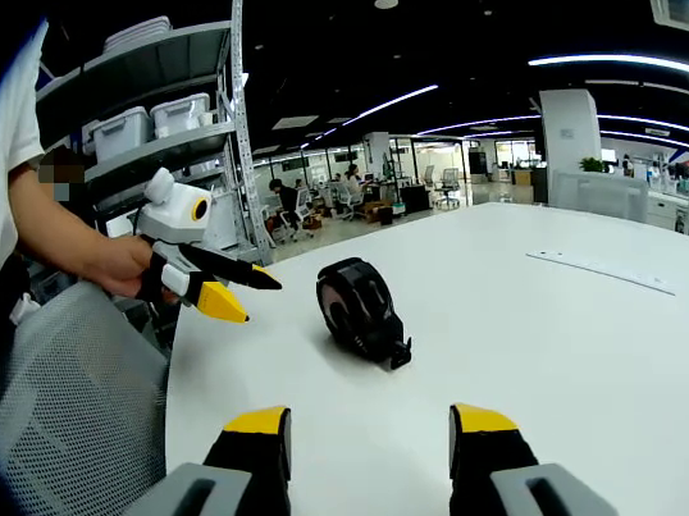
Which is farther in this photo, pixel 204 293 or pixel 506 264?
pixel 506 264

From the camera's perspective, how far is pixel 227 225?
1.18 metres

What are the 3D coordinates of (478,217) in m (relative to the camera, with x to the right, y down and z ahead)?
(0.413, -0.135, 0.766)

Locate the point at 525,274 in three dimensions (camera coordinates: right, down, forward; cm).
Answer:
(26.6, 2.0, 33.5)

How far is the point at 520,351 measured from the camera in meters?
0.20

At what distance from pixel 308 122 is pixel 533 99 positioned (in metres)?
4.53

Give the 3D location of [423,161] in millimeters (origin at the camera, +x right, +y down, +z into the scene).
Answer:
(1584, -2022, 5209)

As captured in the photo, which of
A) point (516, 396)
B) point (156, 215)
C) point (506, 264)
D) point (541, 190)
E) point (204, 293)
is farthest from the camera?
point (541, 190)

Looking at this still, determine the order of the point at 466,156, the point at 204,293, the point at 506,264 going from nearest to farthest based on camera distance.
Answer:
the point at 204,293 → the point at 506,264 → the point at 466,156

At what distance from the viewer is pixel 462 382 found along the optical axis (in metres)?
0.18

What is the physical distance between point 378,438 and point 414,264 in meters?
0.34

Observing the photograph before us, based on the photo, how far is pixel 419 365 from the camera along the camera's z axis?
0.711 feet

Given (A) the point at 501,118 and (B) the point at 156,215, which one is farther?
(A) the point at 501,118

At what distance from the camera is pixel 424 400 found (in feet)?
0.58

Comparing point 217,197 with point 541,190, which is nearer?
point 217,197

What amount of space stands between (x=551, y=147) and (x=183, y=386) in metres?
5.49

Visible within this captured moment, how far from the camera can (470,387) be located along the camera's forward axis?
0.18 m

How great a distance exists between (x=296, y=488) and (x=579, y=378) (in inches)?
8.98

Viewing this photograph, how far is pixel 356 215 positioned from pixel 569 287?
15.821 feet

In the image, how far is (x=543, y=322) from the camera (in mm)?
223

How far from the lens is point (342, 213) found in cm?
517.4

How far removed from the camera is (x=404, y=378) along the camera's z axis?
20.6 centimetres

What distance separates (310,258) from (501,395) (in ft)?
1.74
